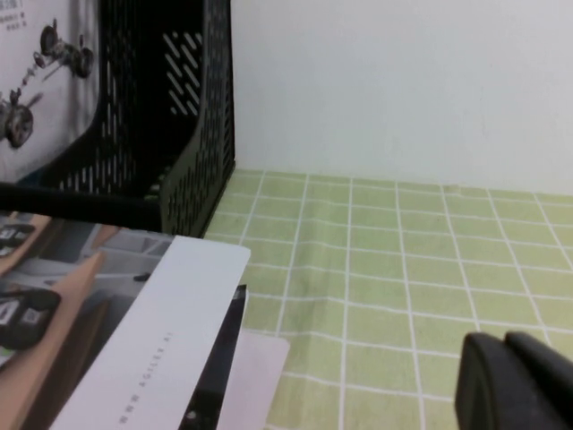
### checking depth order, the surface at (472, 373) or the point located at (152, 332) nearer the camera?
The surface at (472, 373).

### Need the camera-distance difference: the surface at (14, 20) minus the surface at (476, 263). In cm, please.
About -7.1 cm.

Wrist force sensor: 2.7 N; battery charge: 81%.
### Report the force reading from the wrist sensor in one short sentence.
The wrist force sensor reads 2.7 N.

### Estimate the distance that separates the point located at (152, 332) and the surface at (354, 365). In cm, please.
About 15.3 cm.

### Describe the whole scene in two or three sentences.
A green surface with a grid of pale lines stretches toward a plain white wall. On the left is a black, perforated structure, with a white flat item and some printed or colorful items in front of it. A blurry dark shape, probably part of the gripper, pokes in at the lower right.

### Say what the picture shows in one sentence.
The picture shows a green gridded surface in front of a white wall, with a black perforated structure and some flat items on the left.

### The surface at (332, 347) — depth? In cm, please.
About 36.7 cm.

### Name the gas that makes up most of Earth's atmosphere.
Nitrogen

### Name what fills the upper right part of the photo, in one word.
Wall

